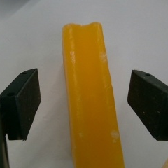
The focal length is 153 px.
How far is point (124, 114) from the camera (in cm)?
16.5
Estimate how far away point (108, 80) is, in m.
0.10
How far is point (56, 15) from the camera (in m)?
0.19
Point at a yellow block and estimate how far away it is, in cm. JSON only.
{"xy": [90, 91], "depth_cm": 10.1}
